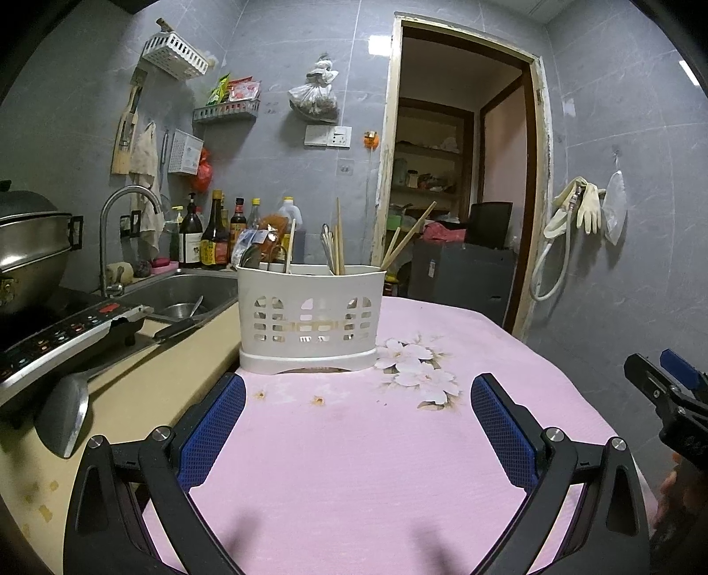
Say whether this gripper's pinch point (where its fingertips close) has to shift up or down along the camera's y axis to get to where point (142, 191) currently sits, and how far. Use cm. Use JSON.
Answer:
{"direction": "up", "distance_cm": 27.7}

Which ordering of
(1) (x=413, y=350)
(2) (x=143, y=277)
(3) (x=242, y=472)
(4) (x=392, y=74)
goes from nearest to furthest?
(3) (x=242, y=472) < (1) (x=413, y=350) < (2) (x=143, y=277) < (4) (x=392, y=74)

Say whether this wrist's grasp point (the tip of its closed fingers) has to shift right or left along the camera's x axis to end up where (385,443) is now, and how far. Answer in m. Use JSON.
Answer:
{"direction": "right", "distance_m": 0.027}

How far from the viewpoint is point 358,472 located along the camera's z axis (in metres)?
0.188

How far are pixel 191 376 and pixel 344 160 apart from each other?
0.897m

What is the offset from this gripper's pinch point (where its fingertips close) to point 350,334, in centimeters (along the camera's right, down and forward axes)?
(-0.6, 1.0, 20.7)

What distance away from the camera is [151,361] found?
278mm

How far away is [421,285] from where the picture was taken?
65.00 inches

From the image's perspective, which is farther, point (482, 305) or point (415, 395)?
point (482, 305)

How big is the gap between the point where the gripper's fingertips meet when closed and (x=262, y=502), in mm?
130

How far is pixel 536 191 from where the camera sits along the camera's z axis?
3.148 ft

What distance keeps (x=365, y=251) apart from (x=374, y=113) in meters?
0.552

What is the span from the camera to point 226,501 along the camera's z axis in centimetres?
13.7

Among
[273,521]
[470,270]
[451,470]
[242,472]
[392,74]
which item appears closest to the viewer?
[273,521]

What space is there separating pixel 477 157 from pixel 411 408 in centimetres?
231.9

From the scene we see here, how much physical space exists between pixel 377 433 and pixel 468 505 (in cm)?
11.2

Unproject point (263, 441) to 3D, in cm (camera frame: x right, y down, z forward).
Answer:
(-8.2, 12.7, 20.7)

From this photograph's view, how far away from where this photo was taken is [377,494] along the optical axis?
0.545 feet

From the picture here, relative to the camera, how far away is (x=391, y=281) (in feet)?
7.134

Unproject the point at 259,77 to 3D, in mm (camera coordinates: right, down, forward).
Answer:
(-402, -927, 804)

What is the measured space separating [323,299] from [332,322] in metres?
0.032

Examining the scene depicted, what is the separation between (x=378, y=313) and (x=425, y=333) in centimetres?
16.4

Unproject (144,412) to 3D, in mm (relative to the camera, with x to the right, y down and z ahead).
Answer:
(-210, 113, 191)

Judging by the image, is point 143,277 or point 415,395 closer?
point 415,395

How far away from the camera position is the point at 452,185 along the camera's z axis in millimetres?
2137

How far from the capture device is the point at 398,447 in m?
0.219

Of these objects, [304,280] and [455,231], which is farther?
[455,231]
